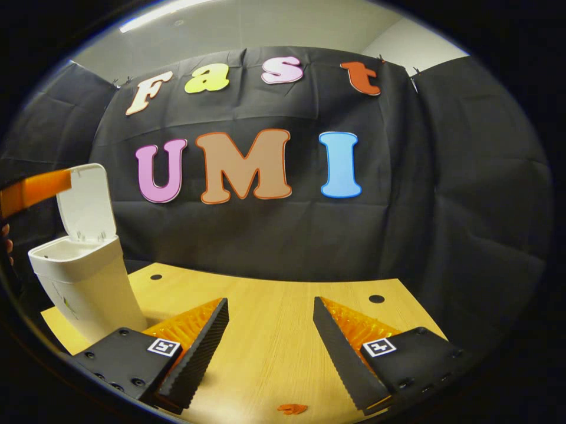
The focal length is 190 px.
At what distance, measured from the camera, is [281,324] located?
0.399 metres

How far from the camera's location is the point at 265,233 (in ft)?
2.459

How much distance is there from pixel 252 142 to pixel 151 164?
1.591 feet

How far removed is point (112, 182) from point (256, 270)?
95.1cm

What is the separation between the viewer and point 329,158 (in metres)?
0.708

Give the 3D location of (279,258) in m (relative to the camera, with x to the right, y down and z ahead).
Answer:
(-0.013, 0.210, 0.756)

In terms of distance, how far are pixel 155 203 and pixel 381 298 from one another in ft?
3.260

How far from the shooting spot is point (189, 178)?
740mm

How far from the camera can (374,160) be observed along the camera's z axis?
0.693m

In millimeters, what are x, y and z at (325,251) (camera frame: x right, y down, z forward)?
(168, 171, 740)

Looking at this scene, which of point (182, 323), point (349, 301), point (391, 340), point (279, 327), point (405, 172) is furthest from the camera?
point (405, 172)

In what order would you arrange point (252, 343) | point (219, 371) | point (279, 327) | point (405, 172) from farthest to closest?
point (405, 172), point (279, 327), point (252, 343), point (219, 371)

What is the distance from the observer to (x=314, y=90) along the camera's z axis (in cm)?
67.3

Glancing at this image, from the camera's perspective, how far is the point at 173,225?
30.06 inches

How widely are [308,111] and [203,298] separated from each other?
0.854 m

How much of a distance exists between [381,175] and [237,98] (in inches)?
27.58

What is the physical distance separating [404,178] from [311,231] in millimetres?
472

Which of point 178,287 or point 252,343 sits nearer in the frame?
point 252,343

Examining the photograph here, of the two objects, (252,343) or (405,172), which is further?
(405,172)

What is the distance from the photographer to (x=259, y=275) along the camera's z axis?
2.520 feet

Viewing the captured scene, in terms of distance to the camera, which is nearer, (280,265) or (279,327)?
(279,327)

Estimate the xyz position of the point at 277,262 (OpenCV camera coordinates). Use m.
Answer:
(-0.020, 0.231, 0.758)

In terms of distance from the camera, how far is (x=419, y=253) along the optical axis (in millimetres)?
715
